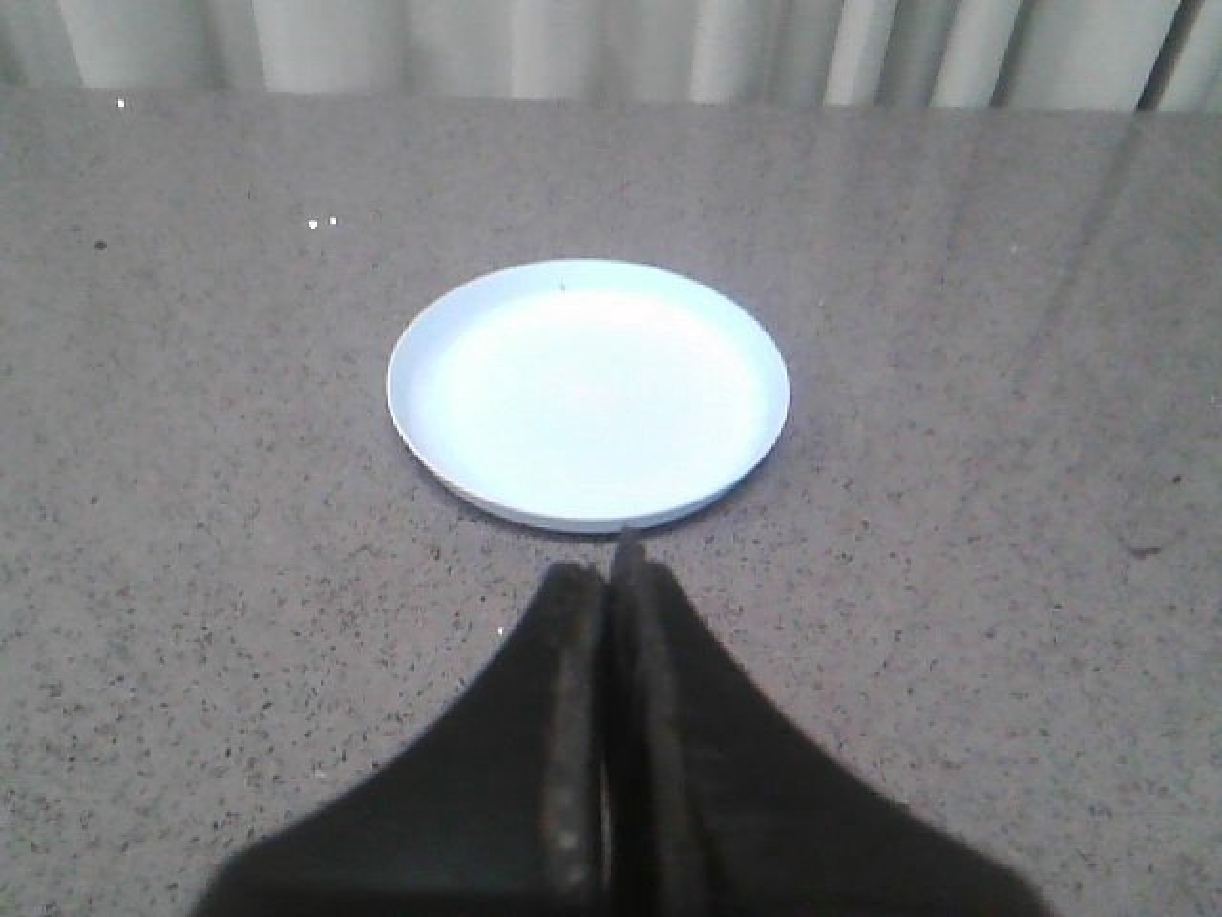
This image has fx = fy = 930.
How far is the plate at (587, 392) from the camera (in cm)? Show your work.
True size ≈ 17.9 cm
Opposite edges: (386, 396), (791, 396)
Size in pixels = 791 − 386 = 405 px
Distance = focal length × true size ÷ size in pixels = 930 × 17.9 ÷ 405 = 41.1 cm
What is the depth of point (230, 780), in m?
0.303
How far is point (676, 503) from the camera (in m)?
0.372
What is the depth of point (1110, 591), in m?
0.365
